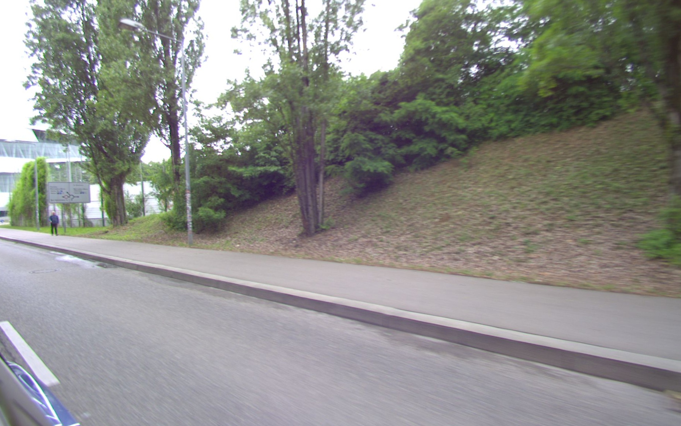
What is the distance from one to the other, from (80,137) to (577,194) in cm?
2972

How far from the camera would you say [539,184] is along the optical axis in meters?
10.7

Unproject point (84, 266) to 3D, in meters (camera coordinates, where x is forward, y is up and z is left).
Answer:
(11.74, -1.66, 8.26)

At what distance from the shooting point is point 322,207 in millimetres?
13383

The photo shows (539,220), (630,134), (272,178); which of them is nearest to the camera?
(539,220)

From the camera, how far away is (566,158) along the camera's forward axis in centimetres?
1130

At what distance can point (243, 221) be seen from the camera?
58.2 feet

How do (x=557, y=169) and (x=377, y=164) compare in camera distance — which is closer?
(x=557, y=169)

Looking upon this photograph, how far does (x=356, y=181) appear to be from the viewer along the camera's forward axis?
49.3 ft

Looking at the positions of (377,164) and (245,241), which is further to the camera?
(245,241)

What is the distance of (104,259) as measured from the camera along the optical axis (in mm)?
11951

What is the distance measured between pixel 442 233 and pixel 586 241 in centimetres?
337

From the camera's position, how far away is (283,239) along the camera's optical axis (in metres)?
13.4

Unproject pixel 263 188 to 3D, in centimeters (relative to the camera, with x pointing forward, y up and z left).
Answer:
(1911, 124, 402)

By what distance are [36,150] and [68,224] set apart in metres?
8.06

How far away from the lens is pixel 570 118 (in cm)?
1268

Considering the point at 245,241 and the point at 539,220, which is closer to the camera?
the point at 539,220

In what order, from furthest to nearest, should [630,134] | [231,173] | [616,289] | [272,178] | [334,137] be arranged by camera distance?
[231,173]
[272,178]
[334,137]
[630,134]
[616,289]

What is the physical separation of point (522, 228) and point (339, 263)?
184 inches

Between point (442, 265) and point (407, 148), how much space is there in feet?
22.9

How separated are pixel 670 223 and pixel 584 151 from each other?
13.4 feet

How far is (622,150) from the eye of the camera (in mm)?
10472

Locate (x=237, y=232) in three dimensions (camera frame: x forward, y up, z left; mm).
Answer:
(16813, -888, 4707)
